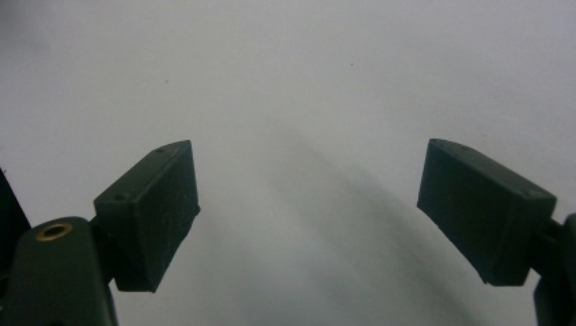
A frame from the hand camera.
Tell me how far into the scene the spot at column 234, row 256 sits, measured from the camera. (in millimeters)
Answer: Approx. 135 mm.
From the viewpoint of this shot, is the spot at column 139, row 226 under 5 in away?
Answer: Yes.
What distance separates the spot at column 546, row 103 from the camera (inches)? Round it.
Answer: Approx. 5 in.
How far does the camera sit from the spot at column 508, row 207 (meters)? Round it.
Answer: Approx. 0.07 m.
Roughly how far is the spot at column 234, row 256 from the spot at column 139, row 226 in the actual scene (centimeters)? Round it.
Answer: Approx. 7 cm.
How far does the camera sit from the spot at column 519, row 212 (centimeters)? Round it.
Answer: Approx. 6 cm.
